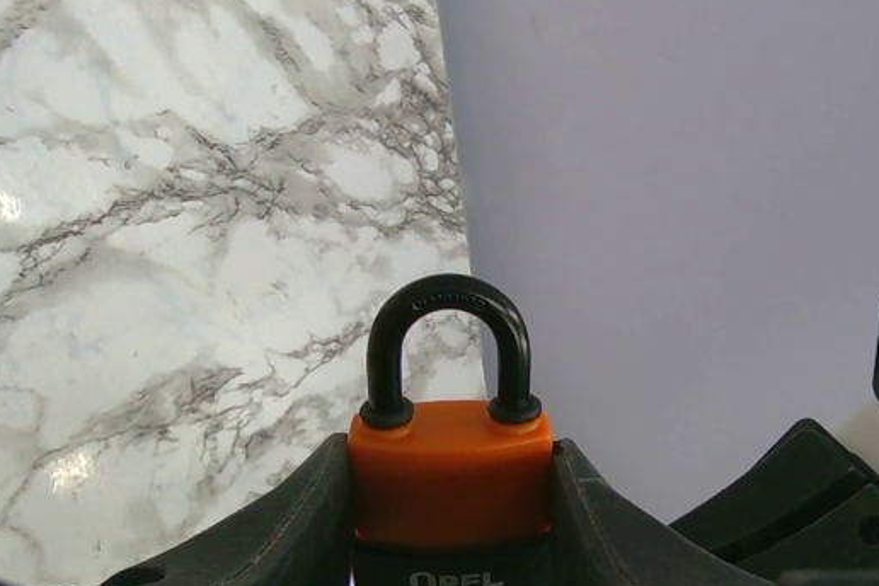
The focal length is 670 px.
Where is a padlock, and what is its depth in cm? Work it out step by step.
Position in the image: (452, 474)
Opposite edges: (350, 442), (552, 442)
Size in pixels = 552 - 350 = 202 px
True size ≈ 4.0 cm
Depth = focal length × true size / size in pixels = 670 × 4.0 / 202 = 13.3 cm
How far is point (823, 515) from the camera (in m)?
0.18
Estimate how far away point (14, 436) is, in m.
0.33
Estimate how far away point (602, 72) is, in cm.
61.0
